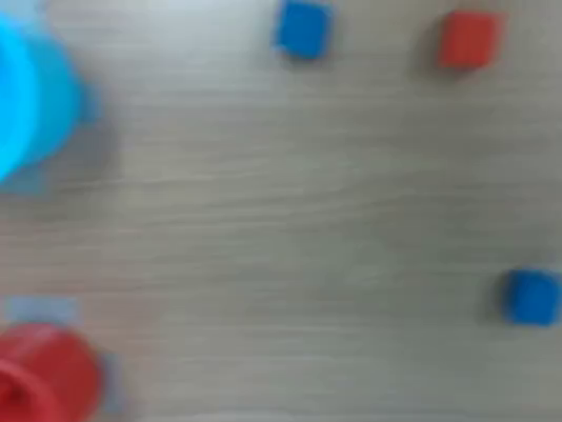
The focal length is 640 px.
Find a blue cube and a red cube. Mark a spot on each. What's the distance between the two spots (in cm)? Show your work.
Blue cube: at (302, 37), depth ≈ 33.6 cm
Red cube: at (470, 32), depth ≈ 33.4 cm
Offset in the image plane ≈ 8.7 cm
Depth offset = 33.6 - 33.4 = 0.2 cm
Distance = sqrt(offset in the image plane^2 + depth offset^2) = sqrt(8.7^2 + 0.2^2) = 8.7 cm
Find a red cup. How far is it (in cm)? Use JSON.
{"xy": [49, 370], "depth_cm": 36.0}
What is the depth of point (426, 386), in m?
0.418
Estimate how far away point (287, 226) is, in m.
0.391
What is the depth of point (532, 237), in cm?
39.0
